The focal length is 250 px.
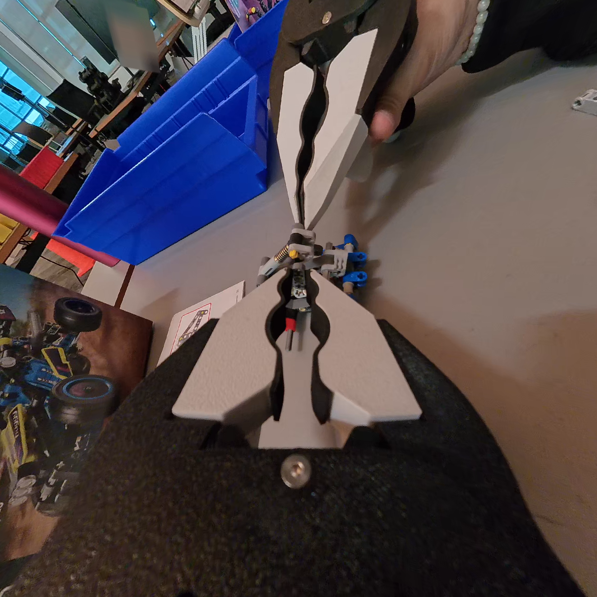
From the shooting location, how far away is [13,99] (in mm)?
4566

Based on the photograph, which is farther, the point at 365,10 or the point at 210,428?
the point at 365,10

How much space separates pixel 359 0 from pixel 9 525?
35.7cm

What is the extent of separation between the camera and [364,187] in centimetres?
22.8

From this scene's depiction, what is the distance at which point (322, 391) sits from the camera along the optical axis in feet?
0.233

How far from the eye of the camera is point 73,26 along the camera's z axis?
13.683ft

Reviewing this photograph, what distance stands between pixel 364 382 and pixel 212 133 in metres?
0.267

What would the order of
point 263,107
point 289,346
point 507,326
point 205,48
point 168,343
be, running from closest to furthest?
point 507,326 < point 289,346 < point 168,343 < point 263,107 < point 205,48

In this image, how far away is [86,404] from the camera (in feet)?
0.688

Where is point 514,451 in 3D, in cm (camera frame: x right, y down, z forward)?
(9.5, 6.7, 11.0)

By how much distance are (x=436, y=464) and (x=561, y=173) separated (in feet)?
0.634

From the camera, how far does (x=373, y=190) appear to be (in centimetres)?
22.0

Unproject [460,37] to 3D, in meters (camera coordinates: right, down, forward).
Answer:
(0.104, -0.168, 0.161)

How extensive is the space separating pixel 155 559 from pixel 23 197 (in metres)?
0.525

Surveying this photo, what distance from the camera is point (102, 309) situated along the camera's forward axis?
25.4 cm

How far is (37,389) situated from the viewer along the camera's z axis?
0.187m

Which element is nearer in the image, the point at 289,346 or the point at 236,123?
the point at 289,346
